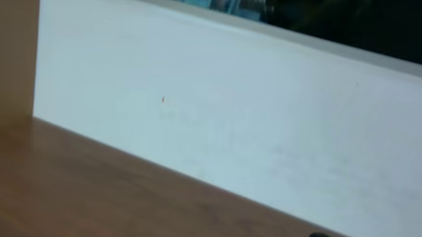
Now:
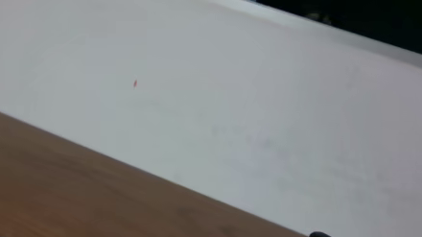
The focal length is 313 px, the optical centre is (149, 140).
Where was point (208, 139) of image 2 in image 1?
[228, 144]
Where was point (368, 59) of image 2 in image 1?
[372, 74]
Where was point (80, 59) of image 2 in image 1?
[115, 79]
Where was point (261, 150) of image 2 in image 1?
[275, 153]
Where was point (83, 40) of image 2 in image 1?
[118, 64]
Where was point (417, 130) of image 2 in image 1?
[420, 136]
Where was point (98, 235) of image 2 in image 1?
[137, 233]
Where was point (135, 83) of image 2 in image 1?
[163, 99]
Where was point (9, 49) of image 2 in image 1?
[56, 72]
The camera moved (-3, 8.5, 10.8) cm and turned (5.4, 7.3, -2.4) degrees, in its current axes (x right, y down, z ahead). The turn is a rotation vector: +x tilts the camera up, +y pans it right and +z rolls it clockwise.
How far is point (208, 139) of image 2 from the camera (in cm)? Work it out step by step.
Same point in image 1: (228, 144)
Lens distortion: small
Without the rotation = (228, 144) rotated by (-5.4, -7.3, 2.4) degrees = (186, 176)
Shift in y = 176 - 139 = 37 px
Pixels from centre = 176 - 140 = 36 px
Depth = (focal length * move down - pixels from centre * move ahead) / shift = (313 * 8.5 - 36 * 10.8) / 37 = (2660.5 - 388.8) / 37 = 2271.7 / 37 = 61.4 cm
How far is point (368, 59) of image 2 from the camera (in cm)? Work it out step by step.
Same point in image 1: (372, 74)
Lens distortion: small
Without the rotation = (372, 74) rotated by (-5.4, -7.3, 2.4) degrees = (316, 116)
Shift in y = 116 - 59 = 57 px
Pixels from centre = 116 - 140 = -24 px
Depth = (focal length * move down - pixels from centre * move ahead) / shift = (313 * 8.5 - (-24) * 10.8) / 57 = (2660.5 - (-259.2)) / 57 = 2919.7 / 57 = 51.2 cm
